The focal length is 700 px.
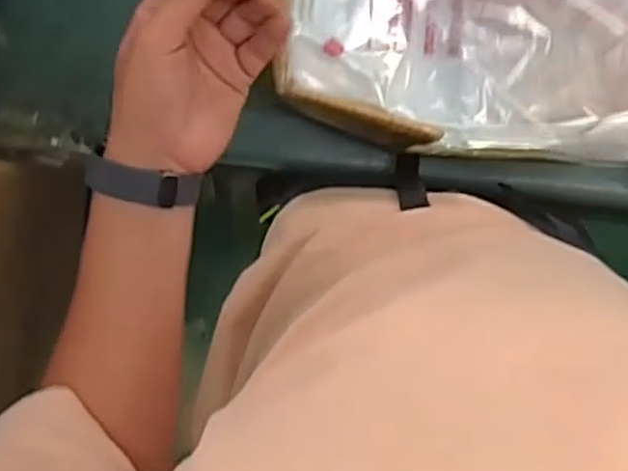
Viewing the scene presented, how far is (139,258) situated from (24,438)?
0.406 ft

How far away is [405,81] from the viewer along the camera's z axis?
0.711 m

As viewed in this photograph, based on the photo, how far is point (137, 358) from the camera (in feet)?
1.449

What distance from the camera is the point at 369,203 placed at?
1.920ft

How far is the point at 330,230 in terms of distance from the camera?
518 millimetres

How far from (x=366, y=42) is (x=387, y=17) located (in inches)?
1.27

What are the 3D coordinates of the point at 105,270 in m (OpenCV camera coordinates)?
(-0.132, 0.021, 0.432)

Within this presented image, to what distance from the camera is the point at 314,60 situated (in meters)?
0.675

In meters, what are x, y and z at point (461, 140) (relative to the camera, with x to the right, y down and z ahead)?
(0.143, -0.097, 0.713)

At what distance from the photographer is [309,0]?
2.298 feet

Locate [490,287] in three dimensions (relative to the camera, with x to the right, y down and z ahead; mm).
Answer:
(88, 25, 376)

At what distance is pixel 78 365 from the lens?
0.429m

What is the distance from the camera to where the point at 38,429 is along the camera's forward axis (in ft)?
1.247

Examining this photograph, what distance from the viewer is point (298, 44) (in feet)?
2.260
